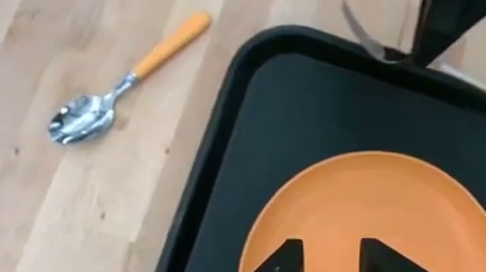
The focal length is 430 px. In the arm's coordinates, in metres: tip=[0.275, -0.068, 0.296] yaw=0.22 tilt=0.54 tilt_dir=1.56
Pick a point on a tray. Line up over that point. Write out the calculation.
Tray: at (315, 104)
Spot straight below the gripper: (269, 259)
Gap right in the picture ≈ 0.045 m
Gap up in the picture ≈ 0.155 m
Picture right, in the arm's axes = (cos(yaw), sin(yaw)) = (cos(0.22), sin(0.22)) = (0.976, 0.218)
Picture up, in the arm's axes = (-sin(yaw), cos(yaw)) = (-0.218, 0.976)
Move = gap right · picture right + gap up · picture up = 0.045 · (0.976, 0.218) + 0.155 · (-0.218, 0.976) = (0.010, 0.161) m
New position = tip + move = (0.275, -0.068) + (0.010, 0.161) = (0.285, 0.093) m
Distance to move = √(0.010² + 0.161²) = 0.161 m
Already lined up (within 0.02 m)? 0.161 ≥ 0.02, so no
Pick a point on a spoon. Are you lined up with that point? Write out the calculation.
Spoon: at (83, 118)
Spot straight below the gripper: (269, 259)
Gap right in the picture ≈ -0.173 m
Gap up in the picture ≈ 0.128 m
Picture right, in the arm's axes = (cos(yaw), sin(yaw)) = (cos(0.22), sin(0.22)) = (0.976, 0.218)
Picture up, in the arm's axes = (-sin(yaw), cos(yaw)) = (-0.218, 0.976)
Move = gap right · picture right + gap up · picture up = -0.173 · (0.976, 0.218) + 0.128 · (-0.218, 0.976) = (-0.197, 0.087) m
New position = tip + move = (0.275, -0.068) + (-0.197, 0.087) = (0.078, 0.019) m
Distance to move = √((-0.197)² + 0.087²) = 0.215 m
Lined up (within 0.02 m)? 0.215 ≥ 0.02, so no
